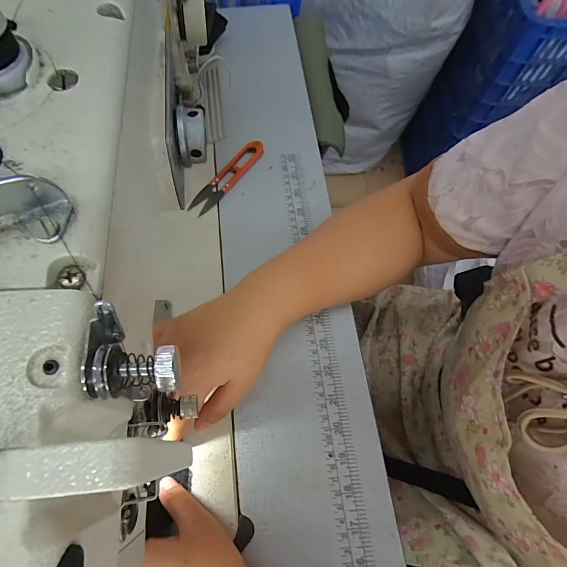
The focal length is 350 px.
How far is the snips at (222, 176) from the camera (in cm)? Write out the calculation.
Opposite edges: (257, 140), (189, 210)
Real span ~ 11.2 cm
Apparent span = sqrt((257 - 189)**2 + (210 - 140)**2) = 98 px
Distance = focal length * real span / apparent span = 350 * 11.2 / 98 = 40.0 cm
